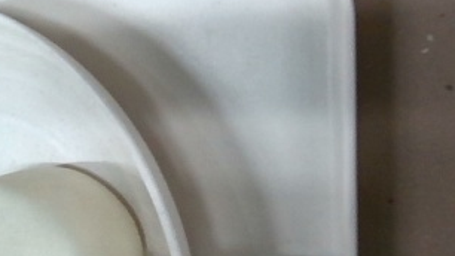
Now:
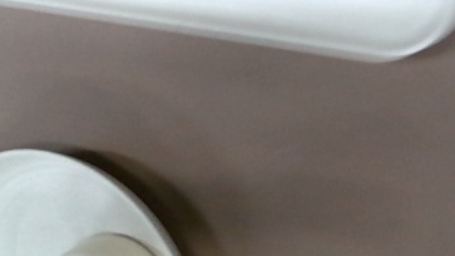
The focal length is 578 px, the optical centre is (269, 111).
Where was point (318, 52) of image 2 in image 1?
out of view
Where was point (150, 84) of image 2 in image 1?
out of view
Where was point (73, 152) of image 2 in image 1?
out of view
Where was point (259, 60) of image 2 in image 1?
out of view
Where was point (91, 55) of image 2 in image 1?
out of view
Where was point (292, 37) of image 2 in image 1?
out of view
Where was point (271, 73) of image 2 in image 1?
out of view
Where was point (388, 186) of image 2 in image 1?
out of view
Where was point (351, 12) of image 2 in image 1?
out of view
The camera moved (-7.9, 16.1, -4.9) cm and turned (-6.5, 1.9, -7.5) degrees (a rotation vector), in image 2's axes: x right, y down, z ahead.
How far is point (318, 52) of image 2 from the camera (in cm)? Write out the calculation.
In image 1: out of view, so can't triangulate
Depth by eye ≈ 27.2 cm
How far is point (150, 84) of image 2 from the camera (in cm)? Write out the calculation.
In image 1: out of view, so can't triangulate
Depth by eye ≈ 31.3 cm
